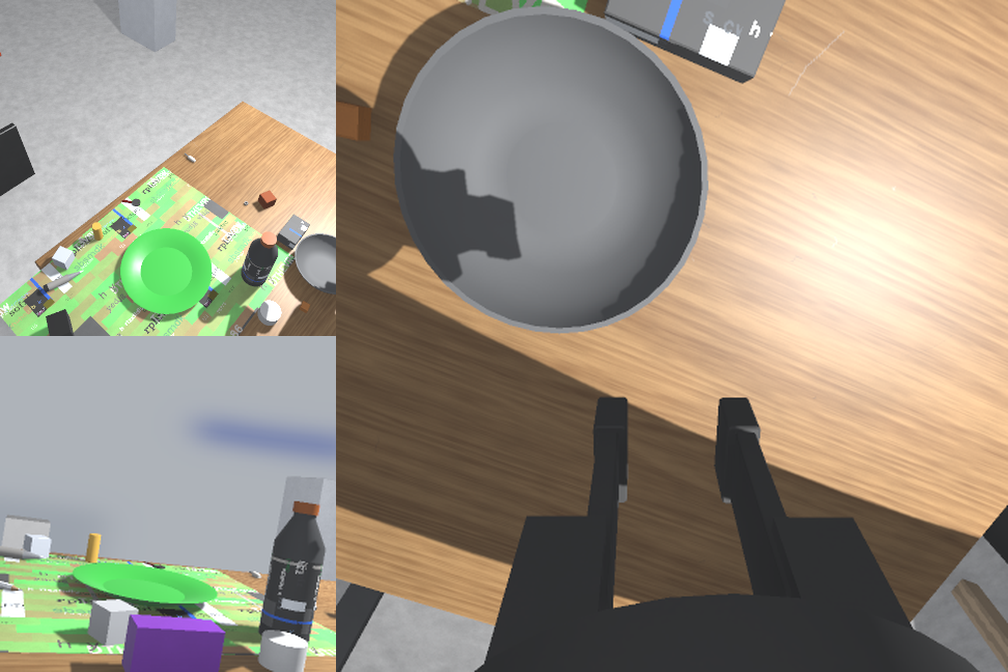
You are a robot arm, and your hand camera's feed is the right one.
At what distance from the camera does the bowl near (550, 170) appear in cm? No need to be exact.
27 cm
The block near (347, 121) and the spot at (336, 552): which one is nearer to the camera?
The block near (347, 121)
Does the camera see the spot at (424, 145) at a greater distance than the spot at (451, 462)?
No
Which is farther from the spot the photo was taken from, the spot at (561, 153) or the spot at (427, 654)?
The spot at (427, 654)
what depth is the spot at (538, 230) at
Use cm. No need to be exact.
29 cm
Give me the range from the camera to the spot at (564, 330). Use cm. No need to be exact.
27 cm
